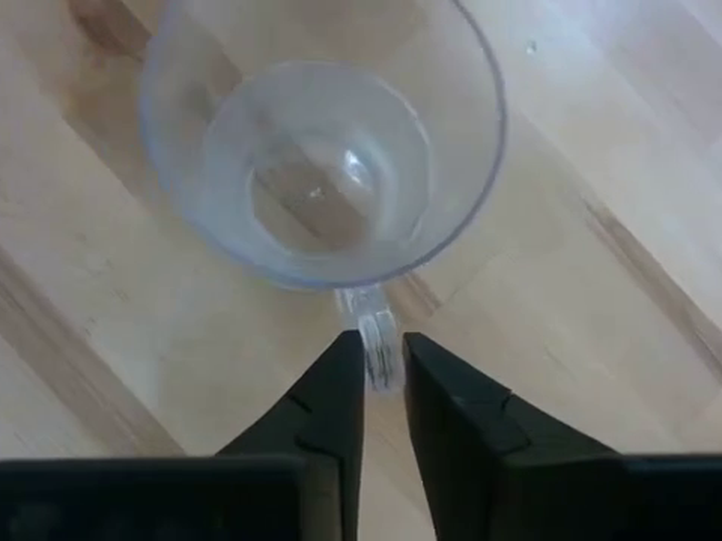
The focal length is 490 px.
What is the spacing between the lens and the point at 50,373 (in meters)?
0.16

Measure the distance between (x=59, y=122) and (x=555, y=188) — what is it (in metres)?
0.18

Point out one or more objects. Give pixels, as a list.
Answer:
- clear glass cup (322, 151)

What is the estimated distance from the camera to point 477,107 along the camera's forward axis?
18.8cm

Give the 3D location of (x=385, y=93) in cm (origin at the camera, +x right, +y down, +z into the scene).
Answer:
(0.9, -6.7, 18.5)

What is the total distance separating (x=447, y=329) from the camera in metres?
0.18

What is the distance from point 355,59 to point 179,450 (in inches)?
6.07

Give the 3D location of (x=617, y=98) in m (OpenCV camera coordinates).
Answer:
(0.101, -0.068, 0.195)

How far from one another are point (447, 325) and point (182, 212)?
0.10 metres

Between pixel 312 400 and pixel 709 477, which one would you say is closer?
pixel 709 477

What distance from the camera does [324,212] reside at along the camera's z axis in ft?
0.59

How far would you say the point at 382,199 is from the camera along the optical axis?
0.18m

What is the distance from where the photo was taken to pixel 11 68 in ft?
0.55

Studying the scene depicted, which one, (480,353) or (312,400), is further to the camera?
(480,353)

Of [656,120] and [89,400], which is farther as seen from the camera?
[656,120]

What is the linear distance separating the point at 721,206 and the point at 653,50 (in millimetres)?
68

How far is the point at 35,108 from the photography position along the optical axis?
168 mm

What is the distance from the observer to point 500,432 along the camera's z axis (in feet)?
0.22
